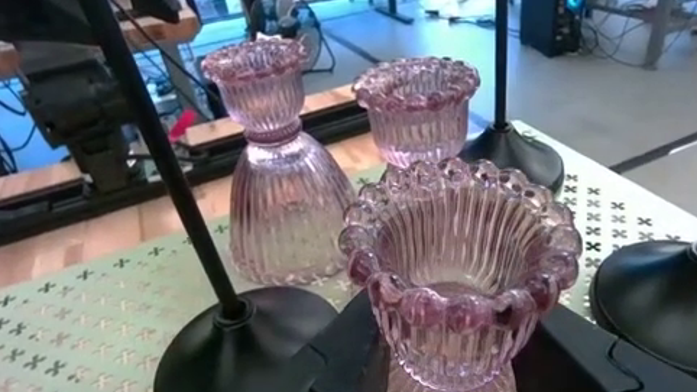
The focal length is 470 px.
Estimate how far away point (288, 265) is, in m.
0.204
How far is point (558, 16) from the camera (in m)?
3.029
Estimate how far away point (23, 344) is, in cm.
18.8
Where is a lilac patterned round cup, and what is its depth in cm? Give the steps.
Location: (460, 239)
Edges: (382, 333), (524, 178)
Apparent size = sqrt((524 - 382)^2 + (333 - 178)^2) = 210 px
True size: about 4.2 cm
Distance = focal length * true size / apparent size = 470 * 4.2 / 210 = 9.4 cm
